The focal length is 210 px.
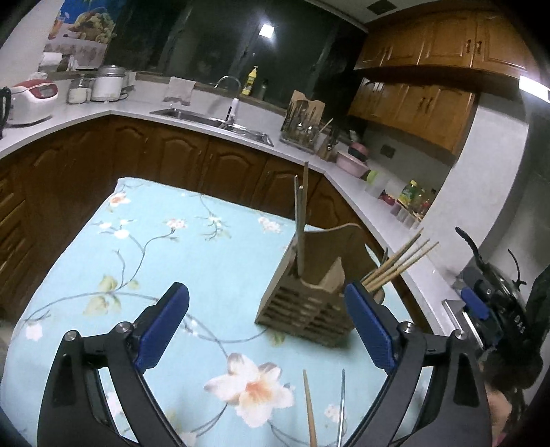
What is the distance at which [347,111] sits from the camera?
165.4cm

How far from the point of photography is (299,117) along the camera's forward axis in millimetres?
1392

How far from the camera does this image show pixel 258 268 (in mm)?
408

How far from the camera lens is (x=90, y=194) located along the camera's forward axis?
1011mm

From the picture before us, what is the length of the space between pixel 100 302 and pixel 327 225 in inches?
40.72

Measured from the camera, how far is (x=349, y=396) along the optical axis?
227 millimetres

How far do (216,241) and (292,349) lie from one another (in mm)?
253

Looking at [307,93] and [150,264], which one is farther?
[307,93]

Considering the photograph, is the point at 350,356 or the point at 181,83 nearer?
the point at 350,356

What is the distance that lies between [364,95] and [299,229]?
1757mm

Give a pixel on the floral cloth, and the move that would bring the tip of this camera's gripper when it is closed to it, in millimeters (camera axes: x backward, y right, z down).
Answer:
(155,248), offset (-213, -196, 5)

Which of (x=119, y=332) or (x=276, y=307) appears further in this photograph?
(x=276, y=307)

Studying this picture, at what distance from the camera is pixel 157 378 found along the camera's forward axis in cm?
17.7

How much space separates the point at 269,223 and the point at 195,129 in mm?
830

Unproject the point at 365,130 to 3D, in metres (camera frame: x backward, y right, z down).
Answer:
(-1.761, 0.985, -0.933)

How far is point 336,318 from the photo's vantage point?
0.880ft

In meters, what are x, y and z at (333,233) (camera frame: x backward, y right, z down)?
(-0.280, 0.094, 0.011)

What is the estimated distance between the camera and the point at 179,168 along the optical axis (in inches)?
46.37

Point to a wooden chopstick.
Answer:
[310, 409]
